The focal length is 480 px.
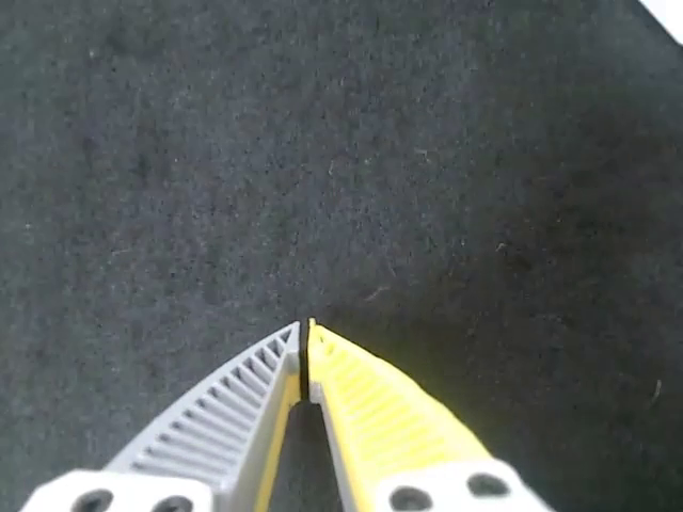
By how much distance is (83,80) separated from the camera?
0.143m

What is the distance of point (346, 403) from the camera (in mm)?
97

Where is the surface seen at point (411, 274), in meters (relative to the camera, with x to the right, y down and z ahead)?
(0.023, 0.007, 0.136)

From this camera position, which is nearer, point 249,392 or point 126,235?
point 249,392

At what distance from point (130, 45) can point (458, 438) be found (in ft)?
0.450

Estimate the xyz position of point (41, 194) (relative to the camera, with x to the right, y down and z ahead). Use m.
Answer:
(-0.084, -0.016, 0.141)

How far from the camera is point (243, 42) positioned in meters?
0.143

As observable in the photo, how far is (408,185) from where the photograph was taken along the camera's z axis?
138mm

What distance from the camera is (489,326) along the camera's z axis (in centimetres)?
13.4

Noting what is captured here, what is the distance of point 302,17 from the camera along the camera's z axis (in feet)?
0.470

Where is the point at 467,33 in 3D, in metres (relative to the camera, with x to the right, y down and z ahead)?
(0.040, -0.063, 0.141)

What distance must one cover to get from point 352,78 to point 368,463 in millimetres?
104

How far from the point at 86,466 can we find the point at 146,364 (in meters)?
0.032

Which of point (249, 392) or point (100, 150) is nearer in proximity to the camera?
point (249, 392)

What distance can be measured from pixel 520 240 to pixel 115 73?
0.414ft

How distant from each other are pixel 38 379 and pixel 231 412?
0.080 m

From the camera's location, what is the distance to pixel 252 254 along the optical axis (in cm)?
13.8

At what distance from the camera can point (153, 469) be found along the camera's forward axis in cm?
7.7

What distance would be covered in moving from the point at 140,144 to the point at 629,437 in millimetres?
158

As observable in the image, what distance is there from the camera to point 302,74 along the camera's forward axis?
142mm
